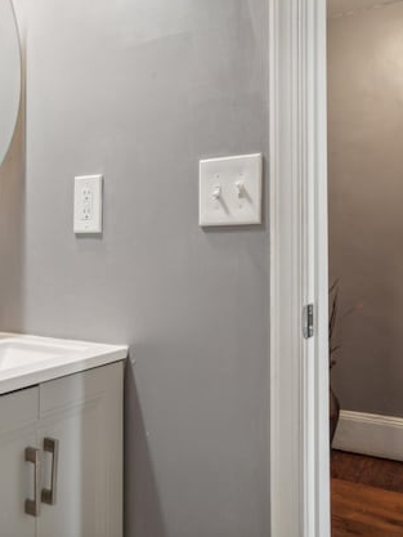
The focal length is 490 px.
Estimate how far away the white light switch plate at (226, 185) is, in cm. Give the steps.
Opposite edges: (231, 155), (231, 226)
Real size ≈ 13.7 cm
Size in the image = 226 - 155 = 71 px
Depth = focal length · real size / size in the image = 490 · 13.7 / 71 = 94.5 cm
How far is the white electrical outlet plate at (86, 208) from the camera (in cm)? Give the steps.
Opposite edges: (88, 174), (87, 235)
Real size ≈ 14.1 cm
Size in the image = √((88 - 87)² + (235 - 174)²) = 61 px
Depth = focal length · real size / size in the image = 490 · 14.1 / 61 = 113.3 cm
